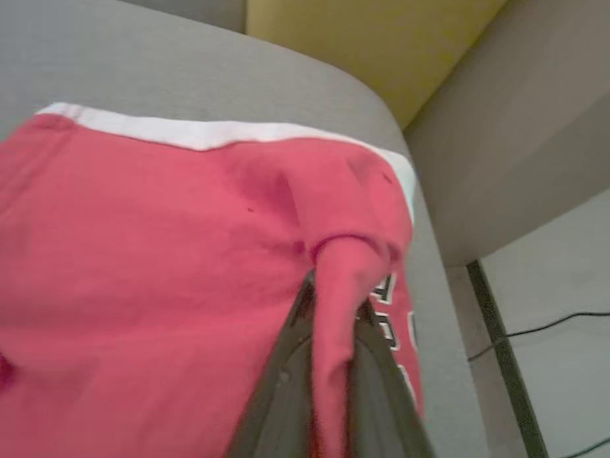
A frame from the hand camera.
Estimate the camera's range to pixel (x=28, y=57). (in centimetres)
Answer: It's 25.1 centimetres away.
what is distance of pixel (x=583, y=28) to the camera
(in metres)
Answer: It's 0.349 metres away.
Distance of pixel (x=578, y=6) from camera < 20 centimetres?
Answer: no
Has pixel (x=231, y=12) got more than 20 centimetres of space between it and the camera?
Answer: yes
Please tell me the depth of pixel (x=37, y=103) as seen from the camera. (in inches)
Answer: I'd say 9.1 inches.
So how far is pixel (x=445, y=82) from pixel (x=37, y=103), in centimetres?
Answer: About 52.9 centimetres.
